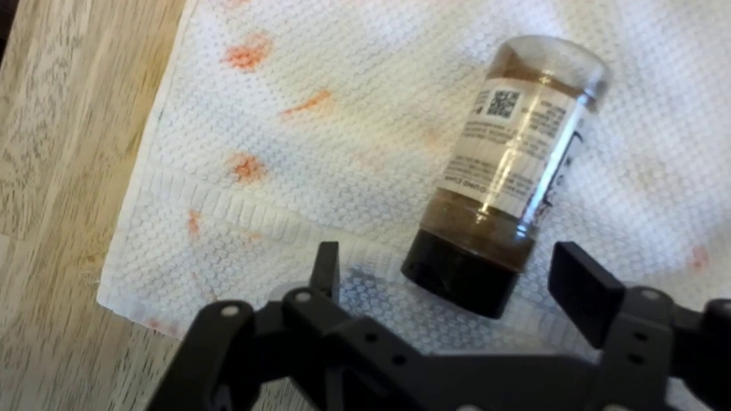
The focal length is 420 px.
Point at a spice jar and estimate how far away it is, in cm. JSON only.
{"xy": [523, 136], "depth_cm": 14.8}
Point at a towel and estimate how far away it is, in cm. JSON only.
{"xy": [318, 92], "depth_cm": 19.4}
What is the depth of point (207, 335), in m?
0.099
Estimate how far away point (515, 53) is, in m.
0.157
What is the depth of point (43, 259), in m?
0.208
